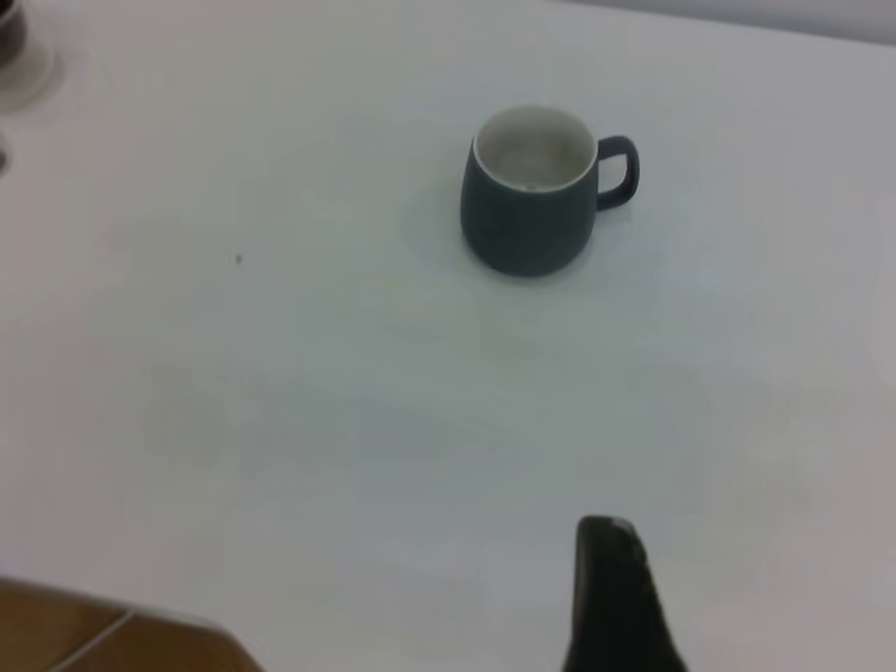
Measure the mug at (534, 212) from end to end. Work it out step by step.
Real size ~ 10.9 cm
Edge pixels: (508, 273), (575, 118)
Apparent size = sqrt((575 - 508)**2 + (273 - 118)**2) = 169 px
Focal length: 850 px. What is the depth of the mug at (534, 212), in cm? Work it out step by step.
Depth = focal length * real size / apparent size = 850 * 10.9 / 169 = 54.8 cm
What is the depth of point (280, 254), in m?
0.59
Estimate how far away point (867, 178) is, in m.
0.61
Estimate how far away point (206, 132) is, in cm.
65.2
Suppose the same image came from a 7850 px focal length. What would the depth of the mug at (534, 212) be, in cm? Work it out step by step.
Depth = focal length * real size / apparent size = 7850 * 10.9 / 169 = 506.3 cm
